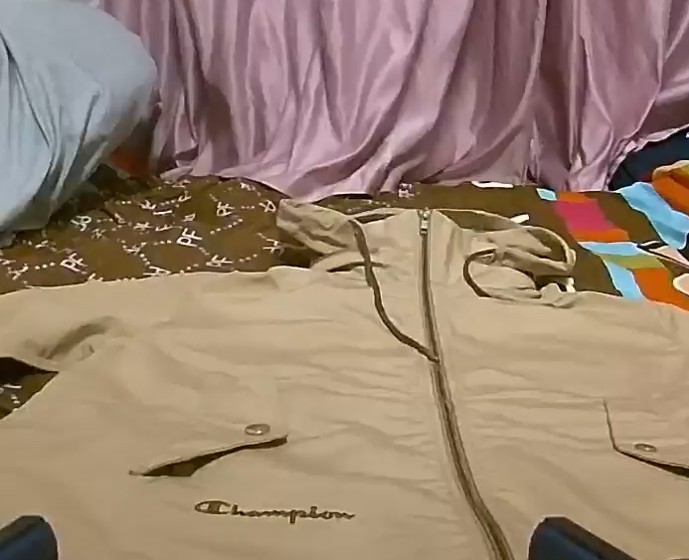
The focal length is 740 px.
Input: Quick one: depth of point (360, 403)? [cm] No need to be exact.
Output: I'd estimate 49 centimeters.
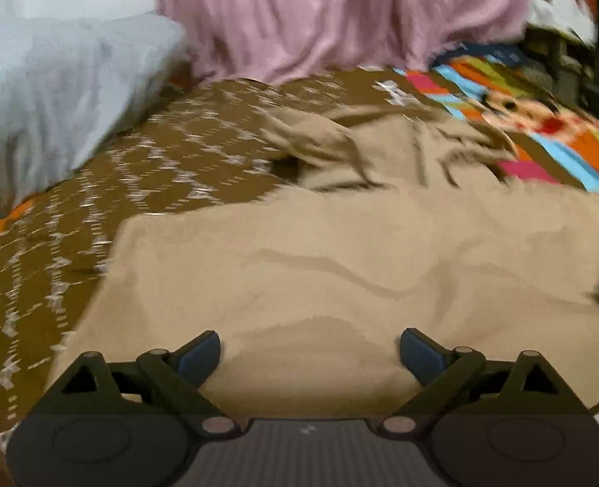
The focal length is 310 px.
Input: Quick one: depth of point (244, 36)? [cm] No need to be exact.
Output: I'd estimate 94 centimeters.
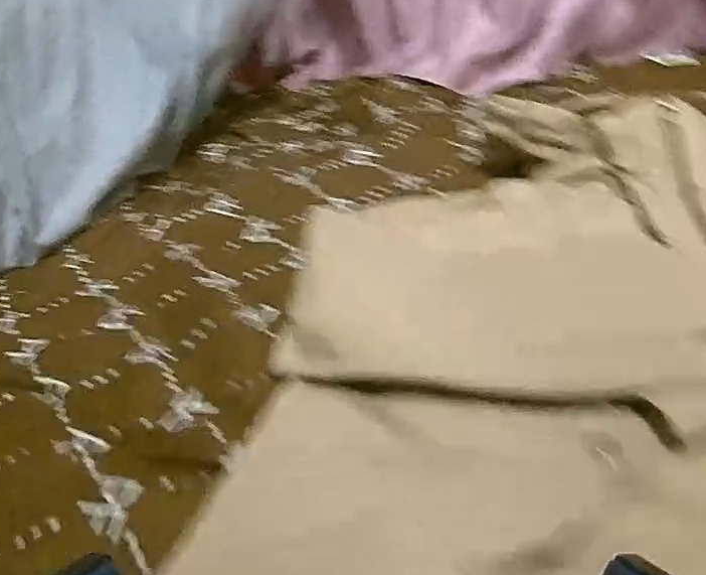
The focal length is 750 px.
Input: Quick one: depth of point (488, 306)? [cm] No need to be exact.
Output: I'd estimate 42 centimeters.
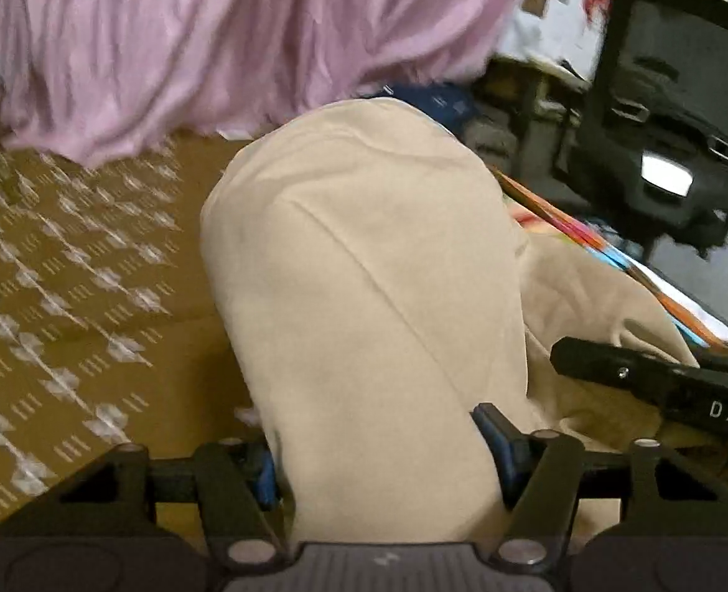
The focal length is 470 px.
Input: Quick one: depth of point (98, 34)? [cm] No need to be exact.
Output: I'd estimate 82 centimeters.
